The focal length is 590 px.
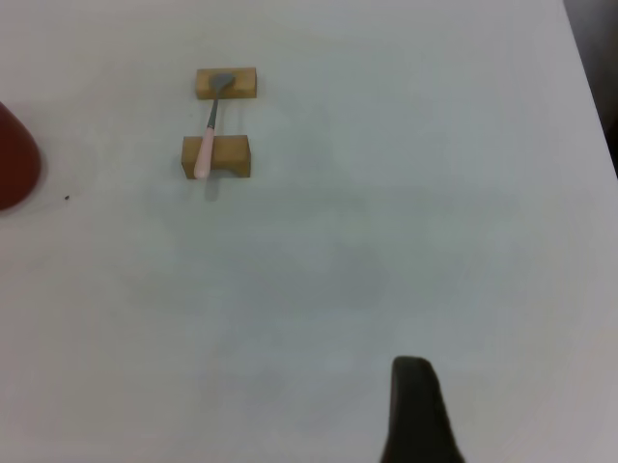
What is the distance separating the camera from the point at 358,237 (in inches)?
21.10

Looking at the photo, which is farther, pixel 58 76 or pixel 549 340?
pixel 58 76

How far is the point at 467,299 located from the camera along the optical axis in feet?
1.667

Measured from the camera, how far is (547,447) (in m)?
0.451

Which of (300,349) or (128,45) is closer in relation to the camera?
(300,349)

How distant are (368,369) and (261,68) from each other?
1.126 ft

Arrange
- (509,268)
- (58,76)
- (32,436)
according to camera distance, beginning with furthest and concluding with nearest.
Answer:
(58,76)
(509,268)
(32,436)

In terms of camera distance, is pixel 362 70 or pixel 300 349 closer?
pixel 300 349

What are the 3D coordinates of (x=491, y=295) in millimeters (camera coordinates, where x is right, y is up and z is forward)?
(162, -51, 510)

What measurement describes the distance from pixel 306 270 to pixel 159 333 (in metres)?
0.136

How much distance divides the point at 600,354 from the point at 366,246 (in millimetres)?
211

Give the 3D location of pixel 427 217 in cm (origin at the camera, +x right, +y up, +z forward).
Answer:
(11.5, 1.8, 54.7)

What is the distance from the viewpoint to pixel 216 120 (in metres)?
0.603

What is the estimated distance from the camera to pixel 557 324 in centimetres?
49.8

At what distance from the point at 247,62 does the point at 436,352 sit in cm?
36.4

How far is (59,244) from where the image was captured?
0.531m

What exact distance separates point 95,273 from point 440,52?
1.398 ft

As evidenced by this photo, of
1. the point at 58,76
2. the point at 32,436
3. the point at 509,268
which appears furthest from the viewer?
the point at 58,76

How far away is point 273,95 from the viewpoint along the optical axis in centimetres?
61.6

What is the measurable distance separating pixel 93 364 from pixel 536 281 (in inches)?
15.00

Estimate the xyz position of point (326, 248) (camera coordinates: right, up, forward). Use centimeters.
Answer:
(2.1, -1.1, 53.1)

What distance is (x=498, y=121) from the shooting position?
60.1 cm

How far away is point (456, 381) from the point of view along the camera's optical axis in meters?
0.474
